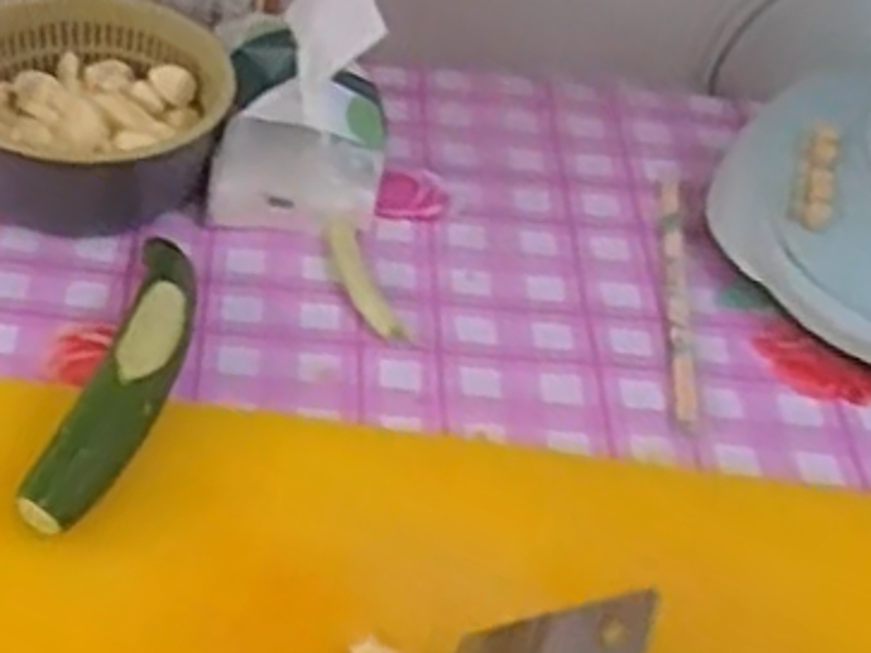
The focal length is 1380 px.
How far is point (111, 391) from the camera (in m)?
0.626
